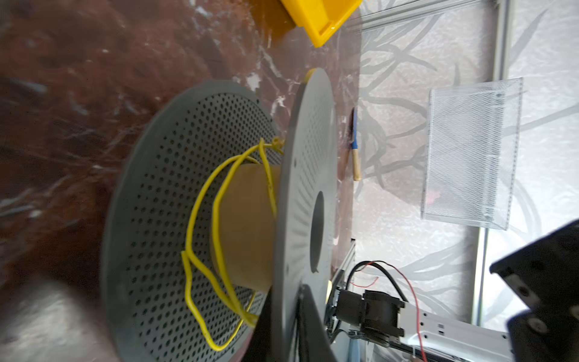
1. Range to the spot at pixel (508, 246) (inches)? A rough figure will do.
23
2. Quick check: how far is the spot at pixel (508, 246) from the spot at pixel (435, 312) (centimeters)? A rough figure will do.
29
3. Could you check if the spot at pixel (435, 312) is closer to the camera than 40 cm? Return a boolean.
False
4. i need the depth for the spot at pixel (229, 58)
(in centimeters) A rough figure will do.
17
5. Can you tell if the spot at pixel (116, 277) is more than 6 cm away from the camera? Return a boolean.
True
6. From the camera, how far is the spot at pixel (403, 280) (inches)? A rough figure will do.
28
